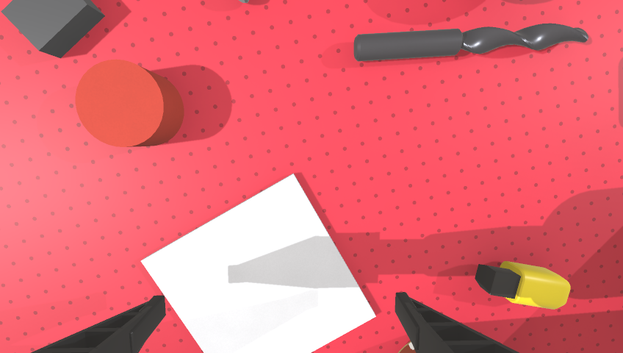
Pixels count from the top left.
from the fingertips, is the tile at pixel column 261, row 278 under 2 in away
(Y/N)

Y

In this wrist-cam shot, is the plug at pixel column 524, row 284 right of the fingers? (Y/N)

Y

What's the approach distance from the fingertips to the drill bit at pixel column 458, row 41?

~2.0 cm

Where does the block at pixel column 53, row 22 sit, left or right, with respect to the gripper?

Left

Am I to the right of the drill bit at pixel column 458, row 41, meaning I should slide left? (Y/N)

N

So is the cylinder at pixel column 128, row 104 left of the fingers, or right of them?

Left

